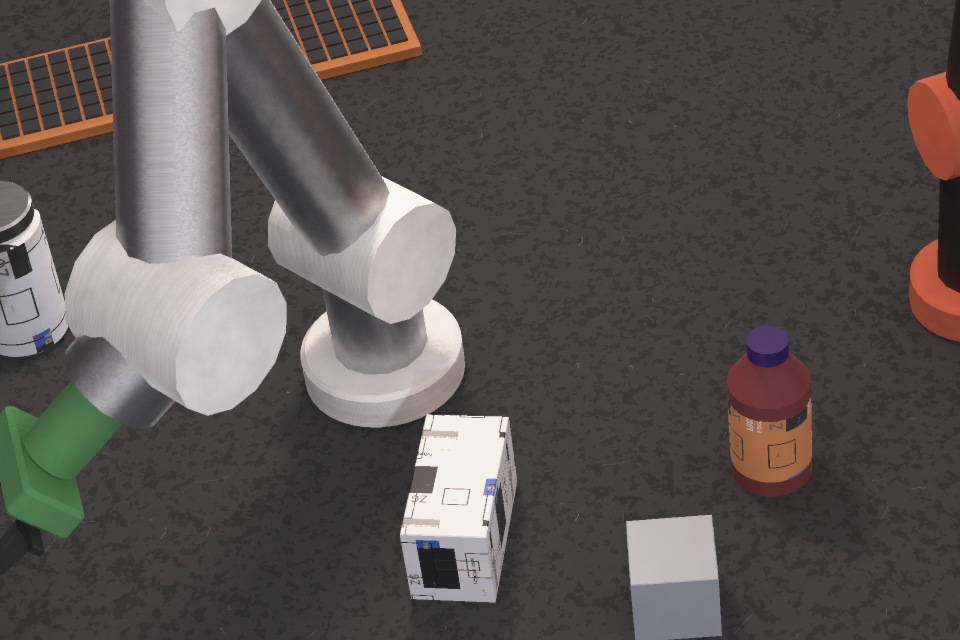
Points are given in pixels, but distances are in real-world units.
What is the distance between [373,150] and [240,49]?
55.6 centimetres

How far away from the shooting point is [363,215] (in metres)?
1.83

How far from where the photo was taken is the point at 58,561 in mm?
1887

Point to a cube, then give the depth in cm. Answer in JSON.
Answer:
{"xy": [674, 578], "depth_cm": 173.2}

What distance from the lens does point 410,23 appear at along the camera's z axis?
232.9cm

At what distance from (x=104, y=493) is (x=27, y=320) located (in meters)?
0.18

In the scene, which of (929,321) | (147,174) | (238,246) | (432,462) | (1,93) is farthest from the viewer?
(1,93)

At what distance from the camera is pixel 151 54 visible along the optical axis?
158.4cm

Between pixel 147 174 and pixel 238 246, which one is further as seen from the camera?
pixel 238 246

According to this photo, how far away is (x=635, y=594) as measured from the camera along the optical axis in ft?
5.70

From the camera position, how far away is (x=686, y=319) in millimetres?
2013

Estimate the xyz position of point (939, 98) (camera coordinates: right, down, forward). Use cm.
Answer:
(33.3, -16.1, 182.7)

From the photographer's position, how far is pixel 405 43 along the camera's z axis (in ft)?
7.56

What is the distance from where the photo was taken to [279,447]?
76.88 inches

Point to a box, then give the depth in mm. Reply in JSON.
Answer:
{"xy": [459, 508], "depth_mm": 1789}

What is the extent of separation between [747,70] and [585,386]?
0.42 metres

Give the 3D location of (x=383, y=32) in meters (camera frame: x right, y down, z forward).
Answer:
(-0.089, -0.265, 2.320)

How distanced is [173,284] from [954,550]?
61.1 cm

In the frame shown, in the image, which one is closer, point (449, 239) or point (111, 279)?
point (111, 279)
